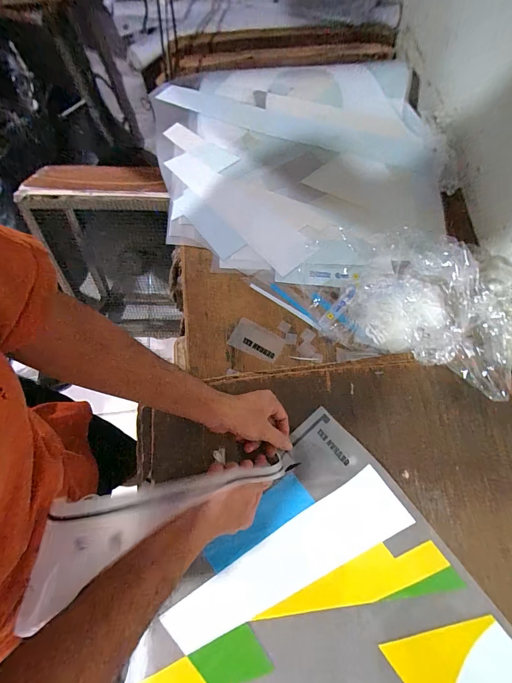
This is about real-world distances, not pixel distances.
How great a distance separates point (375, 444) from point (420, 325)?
237 mm

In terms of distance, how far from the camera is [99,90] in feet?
5.014

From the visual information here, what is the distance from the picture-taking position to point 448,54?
71.3cm

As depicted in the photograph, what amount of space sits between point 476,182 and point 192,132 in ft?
1.968

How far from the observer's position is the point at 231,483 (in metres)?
0.363

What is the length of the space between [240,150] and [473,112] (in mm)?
471

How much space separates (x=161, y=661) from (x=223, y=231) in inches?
26.66

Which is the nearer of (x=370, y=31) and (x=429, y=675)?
(x=429, y=675)

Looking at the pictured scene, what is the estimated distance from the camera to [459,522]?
464 mm

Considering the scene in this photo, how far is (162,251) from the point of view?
108.9 cm

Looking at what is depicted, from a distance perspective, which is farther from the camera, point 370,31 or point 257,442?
point 370,31

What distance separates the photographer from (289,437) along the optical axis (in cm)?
46.9

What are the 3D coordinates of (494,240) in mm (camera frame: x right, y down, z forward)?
(455, -193, 603)

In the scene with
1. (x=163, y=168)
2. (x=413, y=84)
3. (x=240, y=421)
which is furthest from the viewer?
(x=413, y=84)

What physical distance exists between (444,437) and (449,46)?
0.844 m

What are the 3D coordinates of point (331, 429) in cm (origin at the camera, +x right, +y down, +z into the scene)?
(11.8, 13.7, 49.3)

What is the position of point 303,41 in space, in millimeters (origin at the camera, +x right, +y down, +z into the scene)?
(125, -781, 825)

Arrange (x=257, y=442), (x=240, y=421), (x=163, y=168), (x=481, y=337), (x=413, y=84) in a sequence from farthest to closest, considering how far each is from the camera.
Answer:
(x=413, y=84), (x=163, y=168), (x=481, y=337), (x=257, y=442), (x=240, y=421)

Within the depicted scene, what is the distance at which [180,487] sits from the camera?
323 millimetres

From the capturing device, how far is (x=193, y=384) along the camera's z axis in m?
0.396

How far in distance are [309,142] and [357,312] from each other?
41.1 cm

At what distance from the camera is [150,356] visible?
37.8 centimetres
